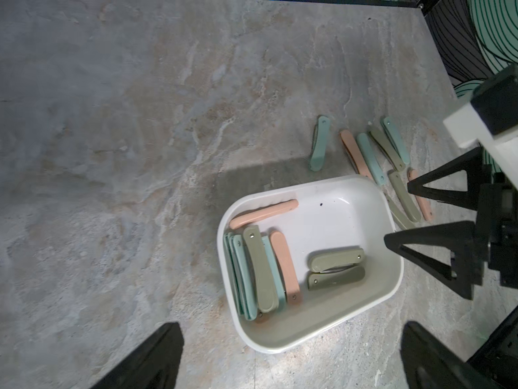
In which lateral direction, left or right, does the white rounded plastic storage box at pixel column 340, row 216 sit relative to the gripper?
Horizontally, the white rounded plastic storage box is offset from the gripper to the right.

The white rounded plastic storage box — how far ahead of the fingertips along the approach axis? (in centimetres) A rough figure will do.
Moving straight along its axis, the tool tip reaches the level of the white rounded plastic storage box after 26 cm.

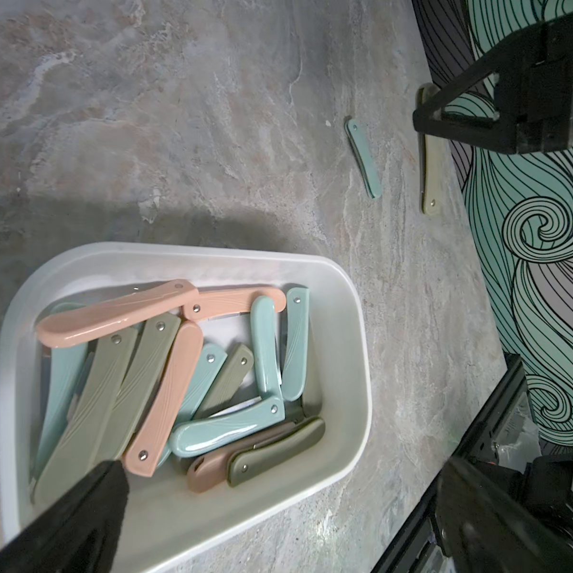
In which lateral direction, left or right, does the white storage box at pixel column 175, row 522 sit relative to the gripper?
Horizontally, the white storage box is offset from the gripper to the left.

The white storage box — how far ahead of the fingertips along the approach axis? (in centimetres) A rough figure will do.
Moving straight along its axis, the tool tip reaches the level of the white storage box after 5 cm.

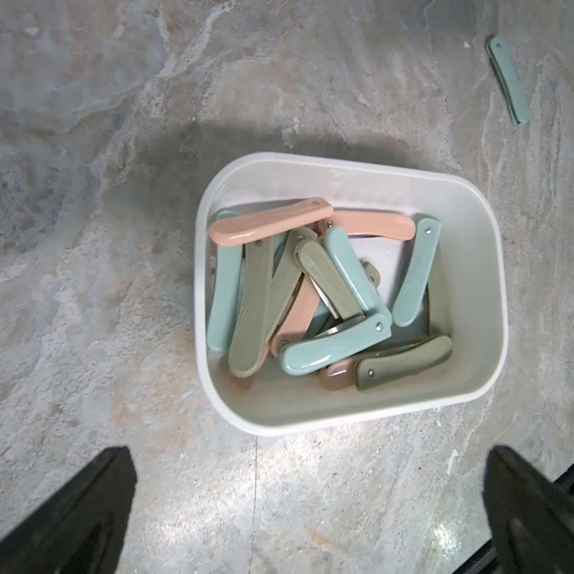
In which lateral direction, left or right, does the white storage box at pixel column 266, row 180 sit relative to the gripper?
Horizontally, the white storage box is offset from the gripper to the left.

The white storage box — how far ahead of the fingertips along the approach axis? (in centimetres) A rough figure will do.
Moving straight along its axis, the tool tip reaches the level of the white storage box after 19 cm.

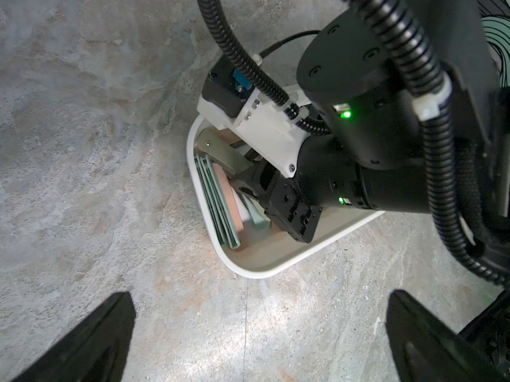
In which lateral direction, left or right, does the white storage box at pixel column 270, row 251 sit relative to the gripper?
Horizontally, the white storage box is offset from the gripper to the right.

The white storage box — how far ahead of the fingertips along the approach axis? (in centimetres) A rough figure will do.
Moving straight along its axis, the tool tip reaches the level of the white storage box after 14 cm.

